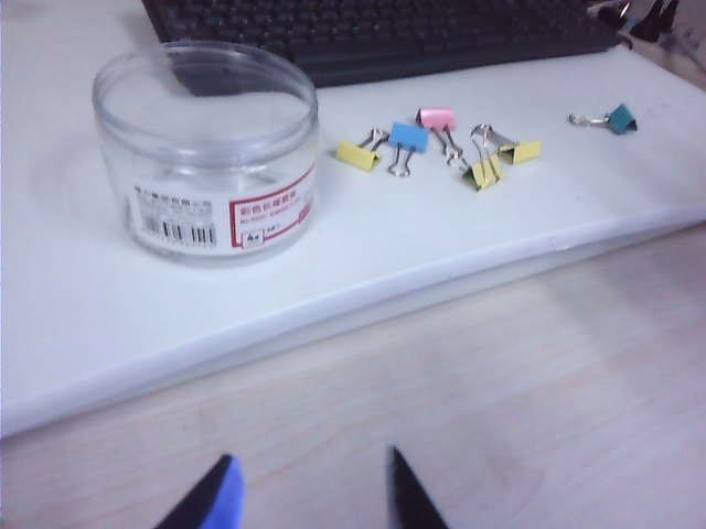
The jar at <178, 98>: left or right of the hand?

Left

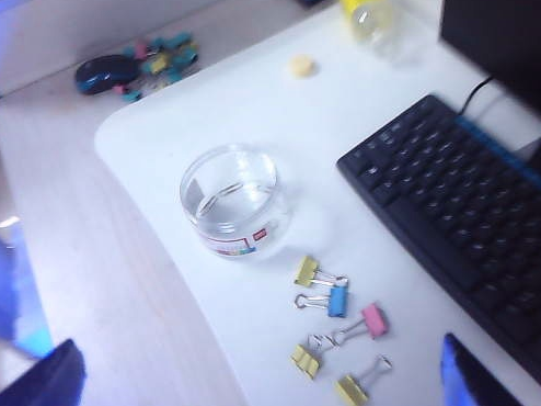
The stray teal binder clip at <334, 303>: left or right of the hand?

Right

